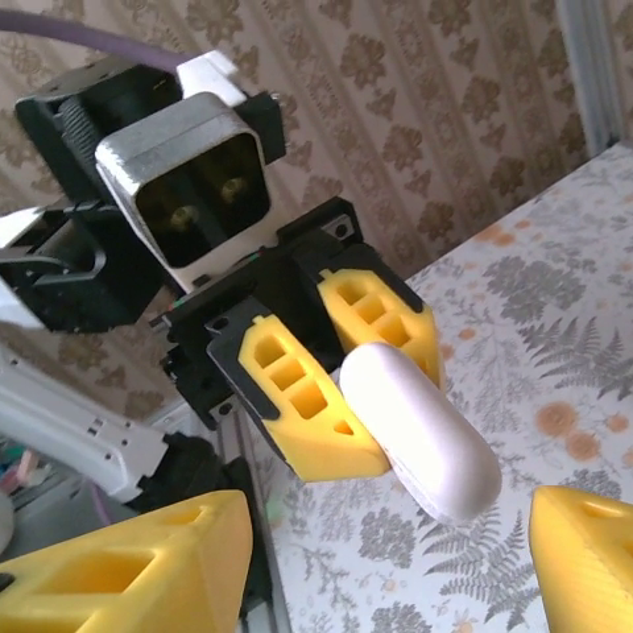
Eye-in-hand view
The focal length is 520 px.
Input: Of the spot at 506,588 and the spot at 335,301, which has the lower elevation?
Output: the spot at 506,588
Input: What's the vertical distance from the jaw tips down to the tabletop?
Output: 36.3 cm
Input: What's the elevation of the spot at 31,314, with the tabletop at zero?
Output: 35.8 cm
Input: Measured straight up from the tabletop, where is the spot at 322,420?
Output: 33.5 cm
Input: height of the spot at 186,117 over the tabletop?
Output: 42.0 cm
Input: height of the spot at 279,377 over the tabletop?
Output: 34.4 cm
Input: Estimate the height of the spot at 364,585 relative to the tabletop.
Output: 0.0 cm
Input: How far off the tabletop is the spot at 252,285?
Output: 35.7 cm
